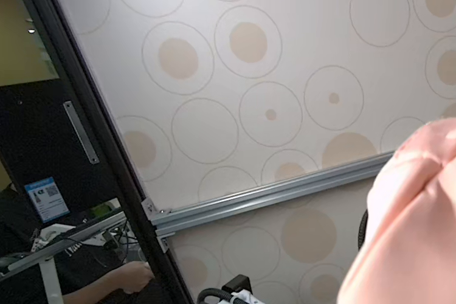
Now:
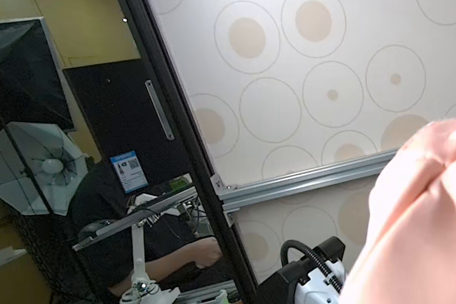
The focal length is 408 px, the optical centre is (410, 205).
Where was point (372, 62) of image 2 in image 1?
[310, 83]
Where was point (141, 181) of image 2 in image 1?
[62, 209]
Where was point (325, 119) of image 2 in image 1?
[264, 139]
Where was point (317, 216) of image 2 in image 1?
[259, 236]
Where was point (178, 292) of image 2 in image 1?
out of view
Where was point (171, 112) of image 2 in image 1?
[96, 135]
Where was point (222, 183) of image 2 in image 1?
[155, 208]
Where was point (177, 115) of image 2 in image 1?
[103, 138]
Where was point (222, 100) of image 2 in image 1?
[153, 121]
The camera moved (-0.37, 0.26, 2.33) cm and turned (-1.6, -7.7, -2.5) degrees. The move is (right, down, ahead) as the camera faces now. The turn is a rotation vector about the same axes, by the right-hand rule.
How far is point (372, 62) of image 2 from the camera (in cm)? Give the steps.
Match in image 1: (310, 83)
Lens distortion: small, but non-square pixels can throw off triangulation
Depth by eye ≈ 68.6 cm
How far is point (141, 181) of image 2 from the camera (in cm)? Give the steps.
Match in image 1: (62, 209)
Lens distortion: small
With the camera's turn undone = (62, 209) rotated by (1.6, 7.7, 2.5) degrees = (148, 185)
Disparity in x = 148 - 141 = 7 px, too small to triangulate
Depth by eye ≈ 78.9 cm
